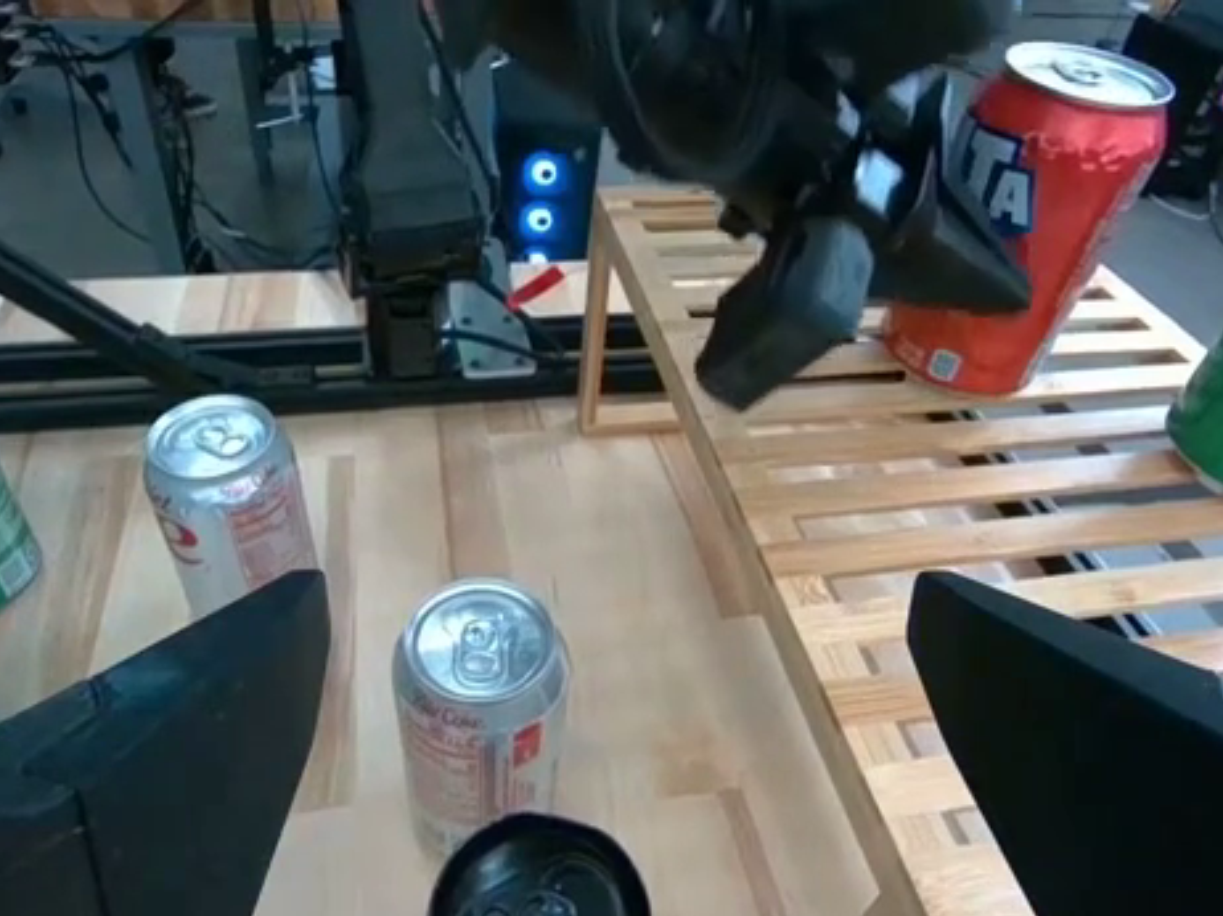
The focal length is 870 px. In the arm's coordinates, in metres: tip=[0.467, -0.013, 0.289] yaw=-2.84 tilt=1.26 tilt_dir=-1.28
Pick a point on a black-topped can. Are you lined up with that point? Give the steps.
Black-topped can: at (543, 898)
Spot straight below the gripper: below the image
Offset right in the image ≈ -0.011 m
Offset up in the image ≈ 0.025 m
Image right, in the arm's axes = (cos(yaw), sin(yaw)) = (cos(-2.84), sin(-2.84)) = (-0.955, -0.297)
Image up, in the arm's axes = (-sin(yaw), cos(yaw)) = (0.297, -0.955)
Move = offset right × image right + offset up × image up = -0.011 × (-0.955, -0.297) + 0.025 × (0.297, -0.955) = (0.018, -0.021) m
New position = tip + move = (0.467, -0.013) + (0.018, -0.021) = (0.485, -0.034) m
Distance to move = √(0.018² + (-0.021)²) = 0.028 m
Lined up (within 0.02 m)? 0.028 ≥ 0.02, so no
